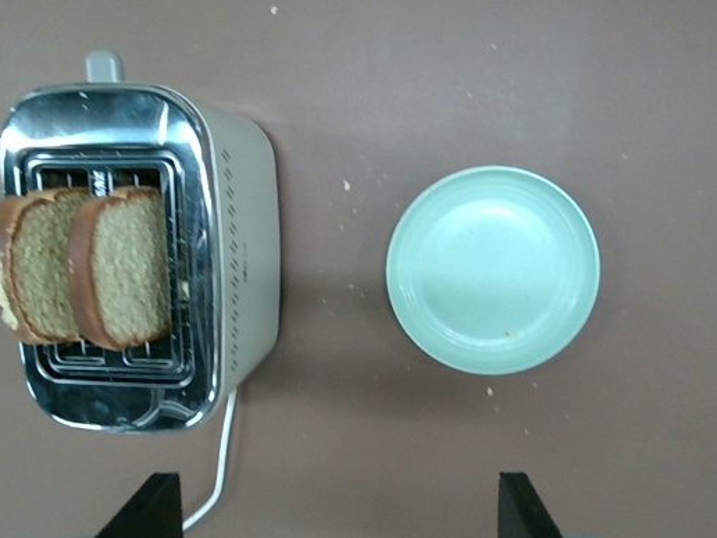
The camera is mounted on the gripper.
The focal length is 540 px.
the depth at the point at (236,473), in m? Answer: approximately 0.594 m
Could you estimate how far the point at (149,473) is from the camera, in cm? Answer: approximately 60.7 cm
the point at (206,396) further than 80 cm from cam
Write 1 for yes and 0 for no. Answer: 0
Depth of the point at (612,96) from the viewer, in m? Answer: approximately 0.488 m
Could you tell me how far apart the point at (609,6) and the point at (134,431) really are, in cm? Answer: approximately 53.5 cm
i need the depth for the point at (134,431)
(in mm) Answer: approximately 399 mm
